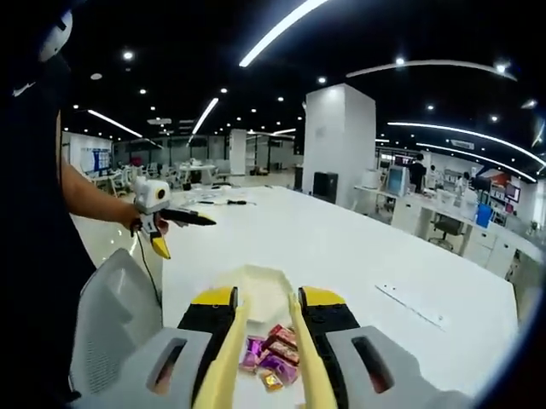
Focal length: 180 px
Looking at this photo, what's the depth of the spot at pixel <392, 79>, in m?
1.92 metres
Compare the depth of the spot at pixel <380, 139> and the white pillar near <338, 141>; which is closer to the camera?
The white pillar near <338, 141>
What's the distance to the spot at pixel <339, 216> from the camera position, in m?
1.12 metres
